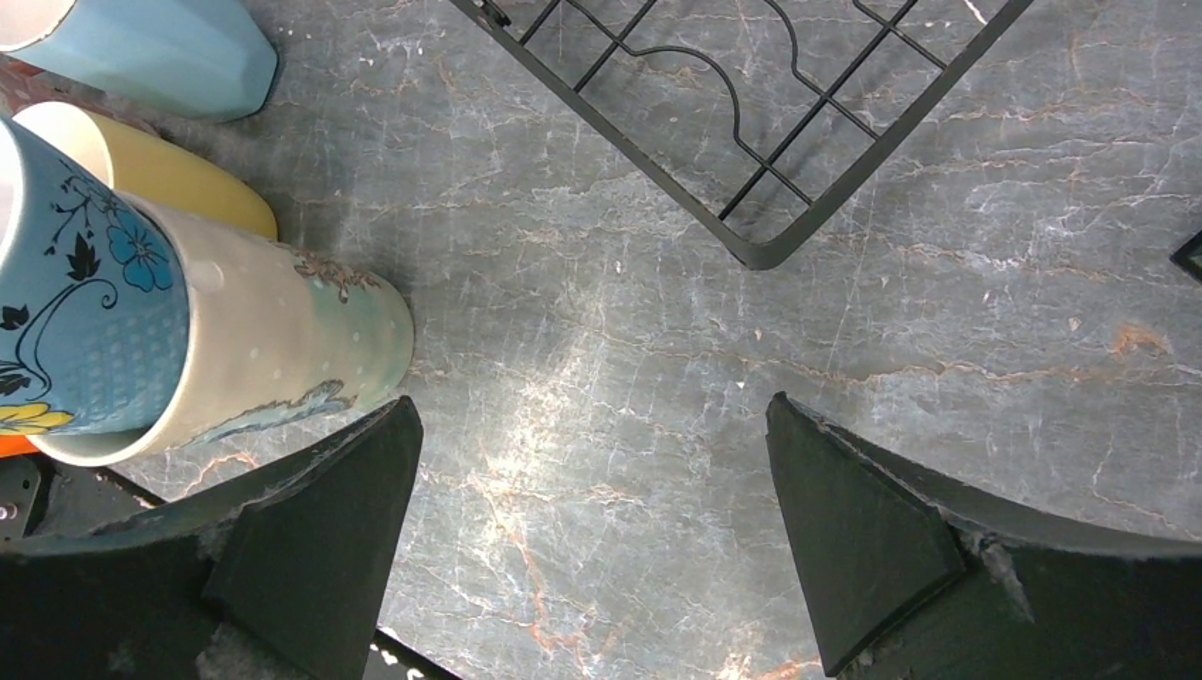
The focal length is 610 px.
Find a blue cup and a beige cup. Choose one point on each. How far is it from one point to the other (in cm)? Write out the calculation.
Blue cup: at (94, 293), depth ~ 15.7 cm
Beige cup: at (302, 322), depth ~ 24.1 cm
Gap in the image plane ~ 1.4 cm
Depth gap = 24.1 - 15.7 = 8.4 cm
Total distance = sqrt(gap in the image plane**2 + depth gap**2) = sqrt(1.4**2 + 8.4**2) = 8.5 cm
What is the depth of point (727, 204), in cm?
28.2
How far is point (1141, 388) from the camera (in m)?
0.236
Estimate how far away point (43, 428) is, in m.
0.171
